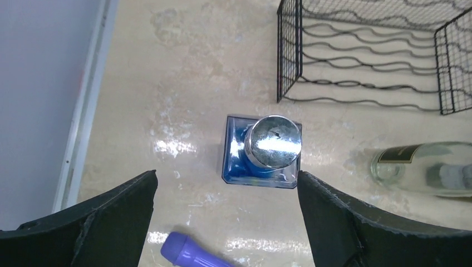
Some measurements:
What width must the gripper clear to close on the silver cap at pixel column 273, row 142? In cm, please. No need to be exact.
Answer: 3
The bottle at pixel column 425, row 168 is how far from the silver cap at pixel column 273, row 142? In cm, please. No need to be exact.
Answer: 33
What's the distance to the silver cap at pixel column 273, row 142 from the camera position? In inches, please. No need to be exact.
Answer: 6
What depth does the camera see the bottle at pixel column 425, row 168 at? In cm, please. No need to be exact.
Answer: 35
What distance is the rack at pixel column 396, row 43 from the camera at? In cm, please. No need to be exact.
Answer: 52
